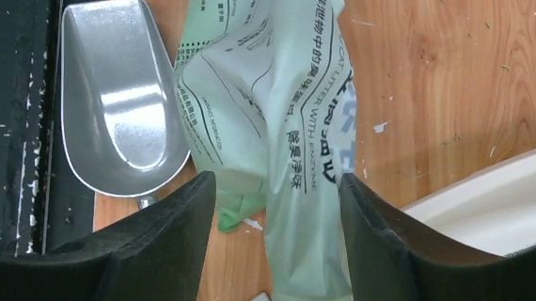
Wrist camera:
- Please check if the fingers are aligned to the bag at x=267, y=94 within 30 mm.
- No
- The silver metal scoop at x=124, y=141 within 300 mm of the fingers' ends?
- Yes
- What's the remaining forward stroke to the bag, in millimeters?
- ~6 mm
